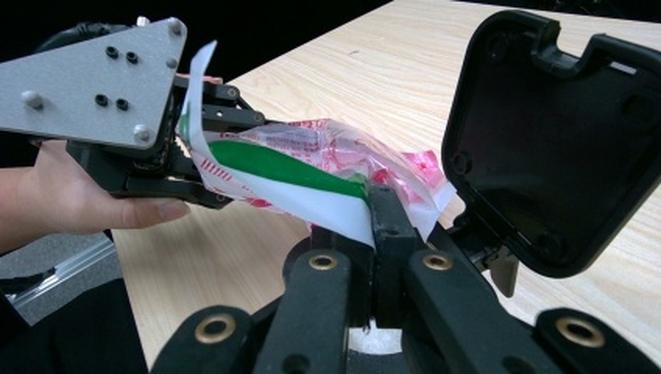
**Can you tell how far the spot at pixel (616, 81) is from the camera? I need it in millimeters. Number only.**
82

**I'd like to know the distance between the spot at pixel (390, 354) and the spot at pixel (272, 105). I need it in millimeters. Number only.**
375

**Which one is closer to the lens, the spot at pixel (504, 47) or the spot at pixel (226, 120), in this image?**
spot at pixel (504, 47)

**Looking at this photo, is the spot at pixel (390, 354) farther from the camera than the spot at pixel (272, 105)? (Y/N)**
N

